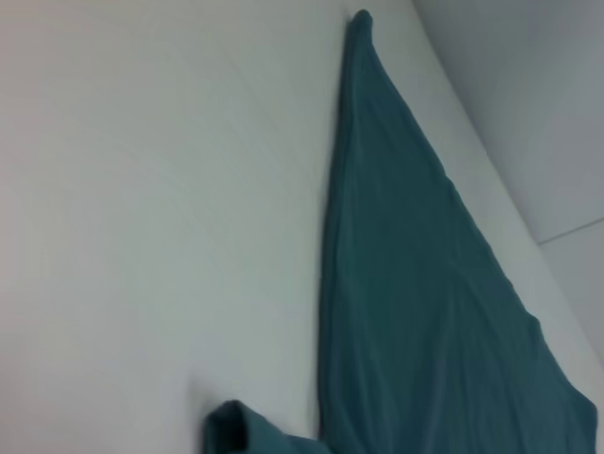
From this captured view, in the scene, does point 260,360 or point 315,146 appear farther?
point 315,146

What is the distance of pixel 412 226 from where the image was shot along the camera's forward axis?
0.557 metres

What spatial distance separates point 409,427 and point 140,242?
0.202 m

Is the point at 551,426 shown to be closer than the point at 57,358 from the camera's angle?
No

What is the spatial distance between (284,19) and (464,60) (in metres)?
0.535

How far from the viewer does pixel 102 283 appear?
0.228m

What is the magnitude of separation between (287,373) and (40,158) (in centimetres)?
13.5

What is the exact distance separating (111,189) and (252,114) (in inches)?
5.76

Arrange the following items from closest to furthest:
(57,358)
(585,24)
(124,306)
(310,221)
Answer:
(57,358)
(124,306)
(310,221)
(585,24)

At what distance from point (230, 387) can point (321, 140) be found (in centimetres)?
22.6

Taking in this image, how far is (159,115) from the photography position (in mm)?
301

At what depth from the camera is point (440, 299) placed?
549mm

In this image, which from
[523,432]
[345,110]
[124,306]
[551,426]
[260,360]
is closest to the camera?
[124,306]

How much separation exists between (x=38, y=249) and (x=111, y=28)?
0.116 m

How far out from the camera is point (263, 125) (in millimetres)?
393

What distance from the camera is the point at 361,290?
0.412 m

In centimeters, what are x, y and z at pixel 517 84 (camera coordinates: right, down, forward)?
(26.6, -17.5, 98.6)

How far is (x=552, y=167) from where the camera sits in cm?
104.0

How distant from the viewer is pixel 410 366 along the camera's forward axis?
436 mm

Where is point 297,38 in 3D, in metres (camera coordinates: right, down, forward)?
(-0.003, -0.119, 0.502)

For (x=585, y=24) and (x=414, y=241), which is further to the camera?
(x=585, y=24)

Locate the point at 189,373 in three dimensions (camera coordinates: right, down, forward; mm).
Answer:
(-37, 47, 249)

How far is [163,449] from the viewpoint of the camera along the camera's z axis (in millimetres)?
223
